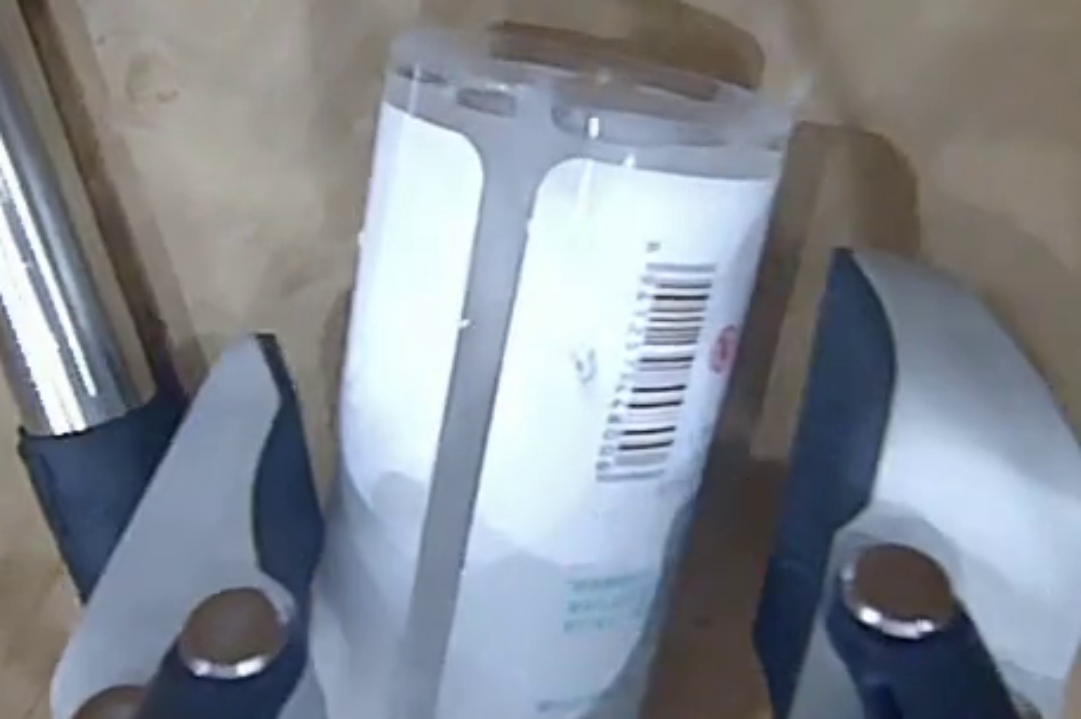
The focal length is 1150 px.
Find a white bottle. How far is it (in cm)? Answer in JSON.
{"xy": [568, 209], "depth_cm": 10.2}
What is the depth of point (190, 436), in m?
0.111
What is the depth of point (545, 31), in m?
0.133
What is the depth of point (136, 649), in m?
0.090
